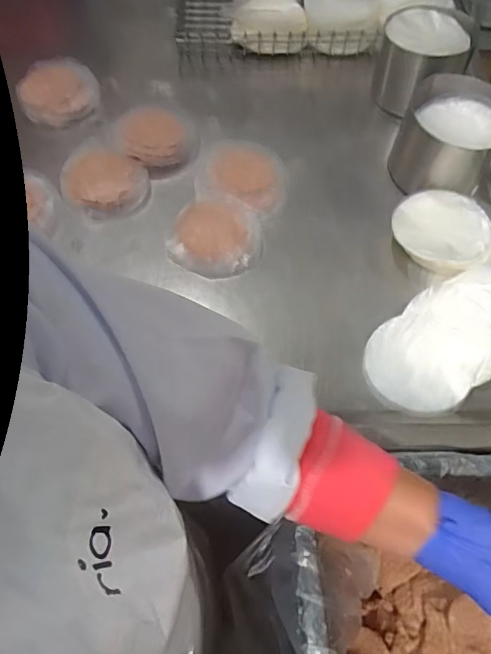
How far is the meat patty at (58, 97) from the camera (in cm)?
75.4
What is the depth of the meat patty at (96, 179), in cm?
67.8
